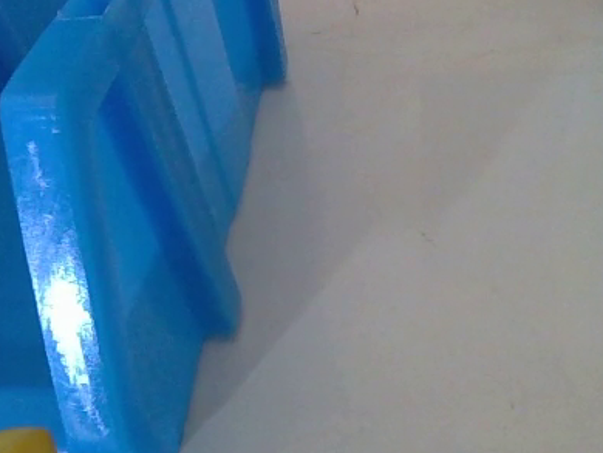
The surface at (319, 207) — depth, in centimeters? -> 23.1 cm
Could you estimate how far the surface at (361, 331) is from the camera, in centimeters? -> 19.1 cm
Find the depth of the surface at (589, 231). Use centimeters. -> 20.3 cm
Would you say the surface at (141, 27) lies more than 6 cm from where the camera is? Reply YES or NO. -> YES
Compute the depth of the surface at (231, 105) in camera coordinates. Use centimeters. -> 22.6 cm
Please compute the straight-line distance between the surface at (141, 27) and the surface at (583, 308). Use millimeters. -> 149 mm
